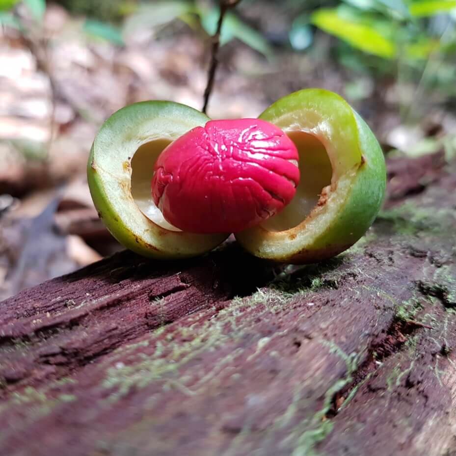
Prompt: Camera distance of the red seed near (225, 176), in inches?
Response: The depth is 4.9 in.

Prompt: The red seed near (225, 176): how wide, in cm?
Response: That'd be about 2.2 cm.

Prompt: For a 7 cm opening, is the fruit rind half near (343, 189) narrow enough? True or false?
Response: True

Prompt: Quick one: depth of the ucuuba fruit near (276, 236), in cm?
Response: 13.3 cm or so.

